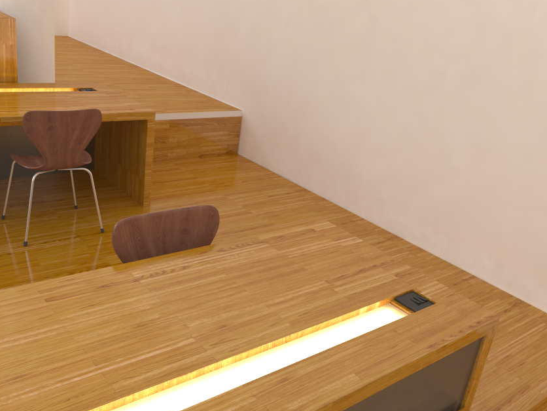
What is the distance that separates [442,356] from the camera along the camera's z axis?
60.9 inches

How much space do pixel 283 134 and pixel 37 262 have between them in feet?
7.28

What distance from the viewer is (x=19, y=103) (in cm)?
320

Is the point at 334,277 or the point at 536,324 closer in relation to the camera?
the point at 334,277

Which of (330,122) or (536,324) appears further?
(330,122)

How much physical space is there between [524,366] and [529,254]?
2.47ft

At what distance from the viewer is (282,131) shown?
4.50m

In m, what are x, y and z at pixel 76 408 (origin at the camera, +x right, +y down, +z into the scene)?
(-0.39, 0.40, 1.15)

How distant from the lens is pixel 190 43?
17.4 ft

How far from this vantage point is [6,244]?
9.73ft

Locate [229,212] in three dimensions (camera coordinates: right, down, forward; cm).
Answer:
(-28, 5, 374)

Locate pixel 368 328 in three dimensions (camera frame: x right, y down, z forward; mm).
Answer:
(264, 339, 1595)

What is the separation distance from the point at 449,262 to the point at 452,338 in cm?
201

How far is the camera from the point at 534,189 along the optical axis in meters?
3.02

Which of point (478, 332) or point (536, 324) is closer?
point (478, 332)

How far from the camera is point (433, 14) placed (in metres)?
3.35

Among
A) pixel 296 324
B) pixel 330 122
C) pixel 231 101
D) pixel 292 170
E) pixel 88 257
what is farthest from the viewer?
pixel 231 101

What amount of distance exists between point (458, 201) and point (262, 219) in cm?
121

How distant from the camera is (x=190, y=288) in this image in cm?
163

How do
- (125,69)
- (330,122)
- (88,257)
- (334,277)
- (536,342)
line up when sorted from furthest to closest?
(125,69) → (330,122) → (88,257) → (536,342) → (334,277)

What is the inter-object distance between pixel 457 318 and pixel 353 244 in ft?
1.62

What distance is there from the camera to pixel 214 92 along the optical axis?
5122mm

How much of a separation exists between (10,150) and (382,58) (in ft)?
7.96
